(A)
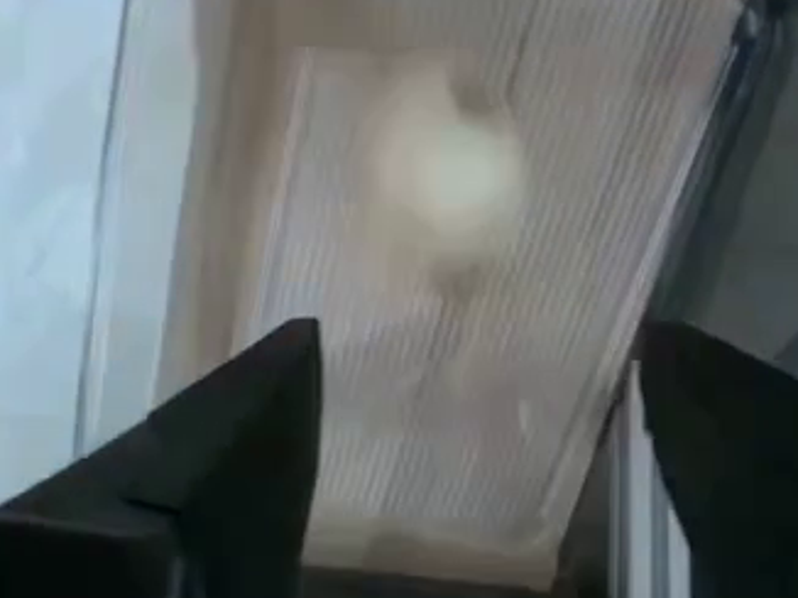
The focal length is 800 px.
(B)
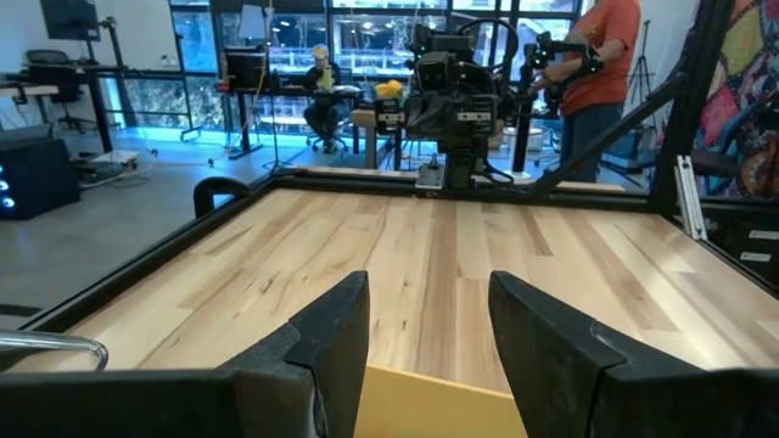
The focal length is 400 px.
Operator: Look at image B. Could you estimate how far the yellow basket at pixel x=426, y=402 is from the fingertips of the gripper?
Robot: 13.0 cm.
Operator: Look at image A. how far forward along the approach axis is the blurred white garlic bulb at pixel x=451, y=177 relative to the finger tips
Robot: 13.4 cm.
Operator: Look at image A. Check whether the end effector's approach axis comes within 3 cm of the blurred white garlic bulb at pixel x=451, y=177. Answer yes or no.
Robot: Yes.
